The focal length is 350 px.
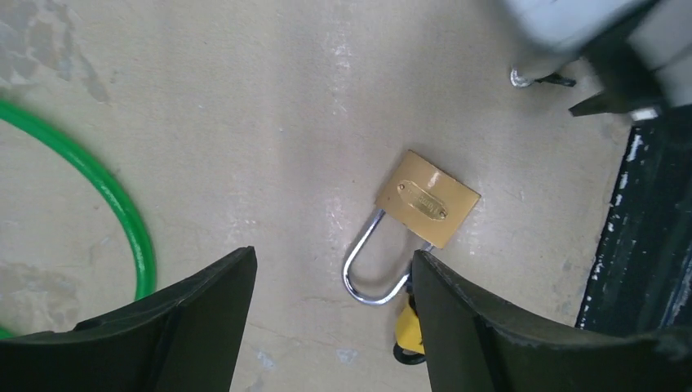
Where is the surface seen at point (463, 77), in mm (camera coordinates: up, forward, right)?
(80, 232, 74)

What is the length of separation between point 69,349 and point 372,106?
0.214m

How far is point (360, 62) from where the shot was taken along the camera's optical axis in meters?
0.231

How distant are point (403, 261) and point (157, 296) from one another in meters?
0.200

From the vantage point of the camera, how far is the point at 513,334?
66mm

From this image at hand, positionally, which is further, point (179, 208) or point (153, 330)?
point (179, 208)

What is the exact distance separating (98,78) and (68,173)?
76 mm

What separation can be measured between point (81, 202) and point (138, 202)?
0.045m

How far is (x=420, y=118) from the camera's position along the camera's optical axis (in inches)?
9.43

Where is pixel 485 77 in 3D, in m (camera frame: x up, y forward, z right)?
(0.081, 0.231, 0.088)

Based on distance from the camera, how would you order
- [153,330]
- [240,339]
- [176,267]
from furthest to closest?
1. [176,267]
2. [240,339]
3. [153,330]

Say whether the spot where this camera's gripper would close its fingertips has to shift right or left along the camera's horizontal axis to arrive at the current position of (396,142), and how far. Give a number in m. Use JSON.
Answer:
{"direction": "right", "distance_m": 0.039}

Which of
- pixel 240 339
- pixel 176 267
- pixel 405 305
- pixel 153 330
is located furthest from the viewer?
pixel 176 267

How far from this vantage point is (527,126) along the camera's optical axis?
0.238 metres

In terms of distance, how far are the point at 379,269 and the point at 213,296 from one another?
7.18 inches

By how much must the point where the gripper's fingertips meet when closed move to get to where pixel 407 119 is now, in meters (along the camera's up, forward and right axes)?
(0.079, 0.092, 0.046)

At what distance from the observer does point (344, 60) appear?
0.759 ft

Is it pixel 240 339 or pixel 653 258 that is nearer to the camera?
pixel 240 339

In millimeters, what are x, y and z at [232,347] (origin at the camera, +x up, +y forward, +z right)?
(-50, 118, -40)

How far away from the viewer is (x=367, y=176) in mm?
251

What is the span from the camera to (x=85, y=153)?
0.248 m

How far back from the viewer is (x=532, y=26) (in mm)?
64

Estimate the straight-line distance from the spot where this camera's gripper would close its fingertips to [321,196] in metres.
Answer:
0.112

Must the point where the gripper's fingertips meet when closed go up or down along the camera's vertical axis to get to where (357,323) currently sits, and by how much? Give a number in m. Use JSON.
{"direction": "down", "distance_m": 0.077}

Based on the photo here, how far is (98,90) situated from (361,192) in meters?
0.198

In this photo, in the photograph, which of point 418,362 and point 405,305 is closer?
point 405,305

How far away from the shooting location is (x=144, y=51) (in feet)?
0.770
